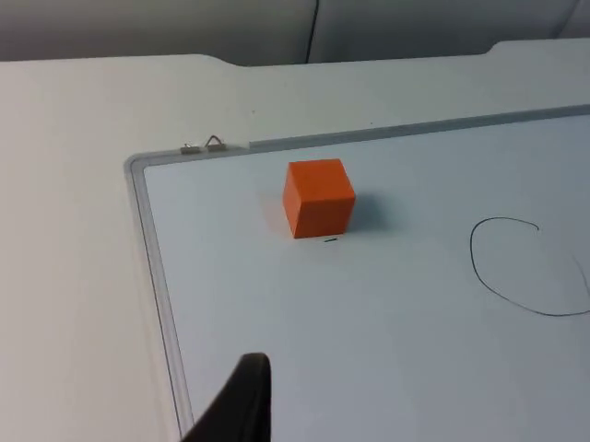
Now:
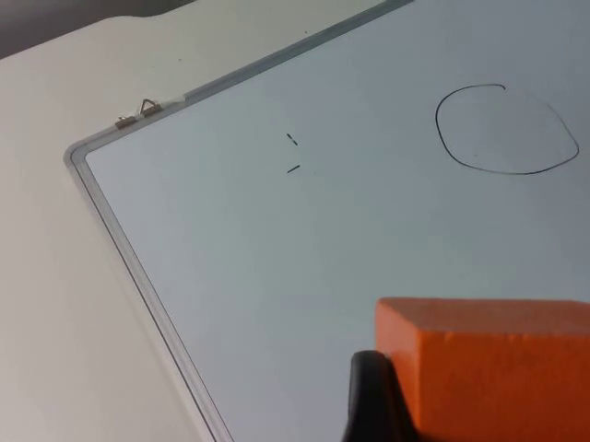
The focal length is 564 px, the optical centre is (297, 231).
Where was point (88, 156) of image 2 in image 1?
[146, 169]
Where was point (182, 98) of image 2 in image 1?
[246, 145]
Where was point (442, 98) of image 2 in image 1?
[480, 221]
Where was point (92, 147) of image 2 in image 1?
[153, 162]
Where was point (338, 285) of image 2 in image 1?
[343, 361]
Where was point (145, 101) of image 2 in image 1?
[212, 137]
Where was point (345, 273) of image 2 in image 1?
[352, 352]
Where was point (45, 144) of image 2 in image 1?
[110, 146]
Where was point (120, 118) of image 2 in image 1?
[185, 145]
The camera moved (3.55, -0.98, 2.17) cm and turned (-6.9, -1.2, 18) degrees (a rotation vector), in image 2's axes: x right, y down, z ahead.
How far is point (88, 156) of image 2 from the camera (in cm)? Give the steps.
In image 1: (146, 169)
Lens distortion: small
Without the rotation = (146, 169) rotated by (6.9, 1.2, -18) degrees = (134, 150)
Disparity in x = 134 - 88 = 46 px
Pixels from centre = 134 - 297 = -163 px
Depth = (focal length * move right - pixels from centre * move ahead) / disparity = (564 * 3.55 - (-163) * 2.17) / 46 = (2002.2 - (-353.71)) / 46 = 2355.91 / 46 = 51.2 cm
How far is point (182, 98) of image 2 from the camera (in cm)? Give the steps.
In image 1: (246, 145)
Lens distortion: small
Without the rotation = (246, 145) rotated by (6.9, 1.2, -18) degrees = (221, 94)
Disparity in x = 221 - 182 = 39 px
Pixels from centre = 221 - 297 = -76 px
Depth = (focal length * move right - pixels from centre * move ahead) / disparity = (564 * 3.55 - (-76) * 2.17) / 39 = (2002.2 - (-164.92)) / 39 = 2167.12 / 39 = 55.6 cm
